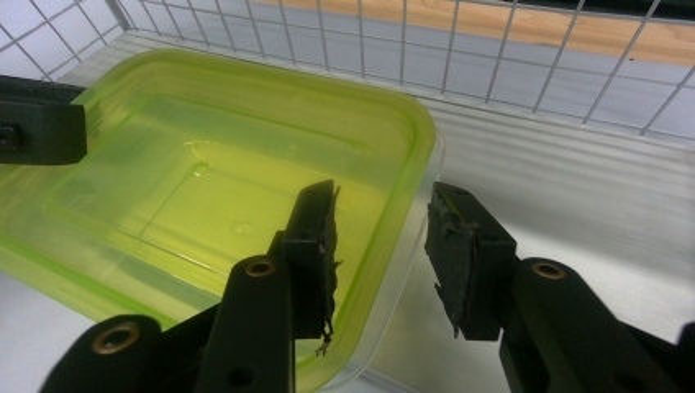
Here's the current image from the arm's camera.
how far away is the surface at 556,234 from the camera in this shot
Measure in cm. about 15.1 centimetres
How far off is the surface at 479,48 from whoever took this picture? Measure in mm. about 240 millimetres
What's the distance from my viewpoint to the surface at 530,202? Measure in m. about 0.162 metres
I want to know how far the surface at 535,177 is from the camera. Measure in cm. about 16.9 centimetres
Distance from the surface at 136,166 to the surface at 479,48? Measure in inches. about 8.8 inches
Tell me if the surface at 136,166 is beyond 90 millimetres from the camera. yes
